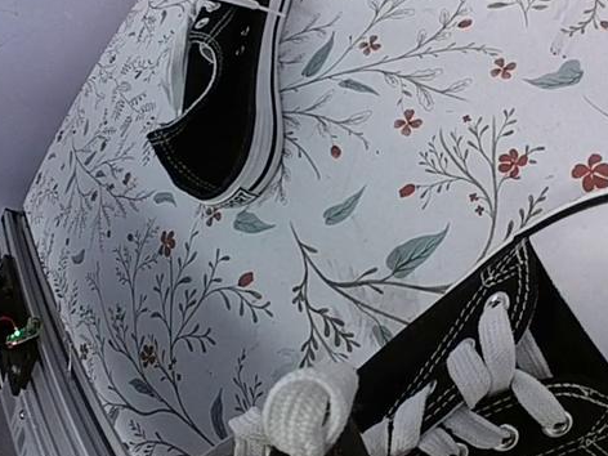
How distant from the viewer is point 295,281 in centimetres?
21.9

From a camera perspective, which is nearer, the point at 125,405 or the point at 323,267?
the point at 323,267

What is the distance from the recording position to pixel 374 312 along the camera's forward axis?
190 millimetres

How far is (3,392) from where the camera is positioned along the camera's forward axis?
1.330 feet

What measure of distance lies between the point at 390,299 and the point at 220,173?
0.108 m

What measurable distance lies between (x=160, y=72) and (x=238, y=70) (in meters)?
0.172

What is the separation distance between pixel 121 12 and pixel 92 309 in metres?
0.460

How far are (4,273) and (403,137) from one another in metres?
0.513

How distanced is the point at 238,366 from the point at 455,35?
0.208m

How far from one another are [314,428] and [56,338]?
1.203 ft

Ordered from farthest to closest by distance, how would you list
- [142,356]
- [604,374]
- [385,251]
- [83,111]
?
[83,111] > [142,356] > [385,251] > [604,374]

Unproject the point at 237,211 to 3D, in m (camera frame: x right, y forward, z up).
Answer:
(-0.039, 0.259, 0.009)

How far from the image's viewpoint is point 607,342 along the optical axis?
0.109 metres

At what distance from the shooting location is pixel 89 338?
1.051 ft

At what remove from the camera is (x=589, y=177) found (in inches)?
5.86

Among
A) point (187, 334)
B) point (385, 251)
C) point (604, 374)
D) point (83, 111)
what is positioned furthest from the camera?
point (83, 111)

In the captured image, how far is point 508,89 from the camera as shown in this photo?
18.0cm

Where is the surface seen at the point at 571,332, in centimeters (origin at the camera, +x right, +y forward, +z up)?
(8.2, 11.6, -3.4)

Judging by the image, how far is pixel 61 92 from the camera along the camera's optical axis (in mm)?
559

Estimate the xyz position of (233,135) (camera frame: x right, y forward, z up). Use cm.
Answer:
(-3.7, 22.8, 4.9)

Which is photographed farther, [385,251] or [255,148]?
[255,148]

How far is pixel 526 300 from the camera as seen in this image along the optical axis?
12.7 cm

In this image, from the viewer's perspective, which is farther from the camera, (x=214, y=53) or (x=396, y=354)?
(x=214, y=53)
